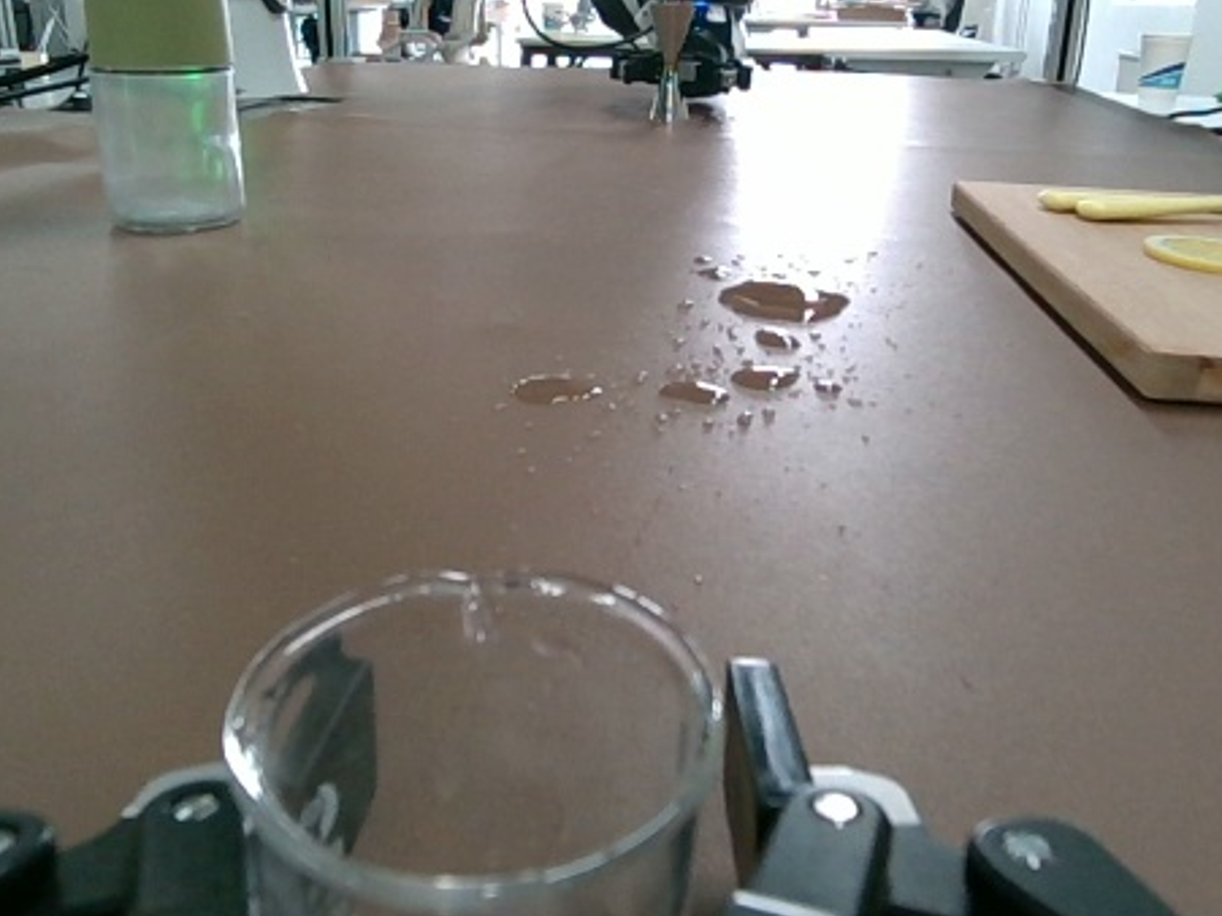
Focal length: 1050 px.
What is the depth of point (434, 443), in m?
0.31
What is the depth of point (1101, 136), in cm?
102.4
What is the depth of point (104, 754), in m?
0.18
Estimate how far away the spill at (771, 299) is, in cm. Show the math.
True size ≈ 5.4 cm
Edge pixels: (719, 295), (843, 306)
Size in pixels = √((843 − 719)² + (306 − 295)²) = 124 px
Distance = focal length × true size / size in pixels = 1050 × 5.4 / 124 = 45.7 cm
